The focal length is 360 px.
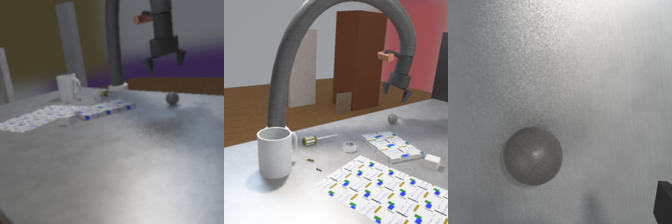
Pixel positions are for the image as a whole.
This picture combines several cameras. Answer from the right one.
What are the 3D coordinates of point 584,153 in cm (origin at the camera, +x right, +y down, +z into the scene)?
(1.9, 3.3, 28.5)

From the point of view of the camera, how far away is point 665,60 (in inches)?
10.96

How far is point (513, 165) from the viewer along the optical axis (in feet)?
0.79

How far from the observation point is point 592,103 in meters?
0.28

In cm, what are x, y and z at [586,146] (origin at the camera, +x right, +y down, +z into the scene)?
(2.1, 2.7, 28.4)

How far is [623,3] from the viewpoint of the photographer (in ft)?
0.87

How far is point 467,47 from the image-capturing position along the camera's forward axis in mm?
257

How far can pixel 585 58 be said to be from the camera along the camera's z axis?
0.27m

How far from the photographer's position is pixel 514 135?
250 millimetres

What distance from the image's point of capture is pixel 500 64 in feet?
0.86

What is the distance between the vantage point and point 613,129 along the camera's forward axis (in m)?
0.28
